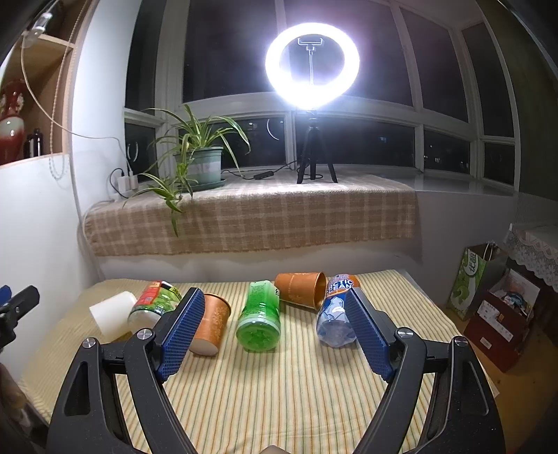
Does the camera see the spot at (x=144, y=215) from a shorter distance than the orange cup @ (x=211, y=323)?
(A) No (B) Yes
A
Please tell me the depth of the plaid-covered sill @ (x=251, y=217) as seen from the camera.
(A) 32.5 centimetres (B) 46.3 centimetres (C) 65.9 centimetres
B
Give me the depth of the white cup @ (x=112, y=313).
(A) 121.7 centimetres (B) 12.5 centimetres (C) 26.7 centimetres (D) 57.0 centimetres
C
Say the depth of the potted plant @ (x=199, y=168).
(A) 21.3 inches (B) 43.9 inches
A
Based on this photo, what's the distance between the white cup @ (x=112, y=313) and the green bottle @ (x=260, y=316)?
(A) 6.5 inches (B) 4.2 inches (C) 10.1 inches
C
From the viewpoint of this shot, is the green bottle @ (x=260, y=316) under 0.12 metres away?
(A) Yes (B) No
B
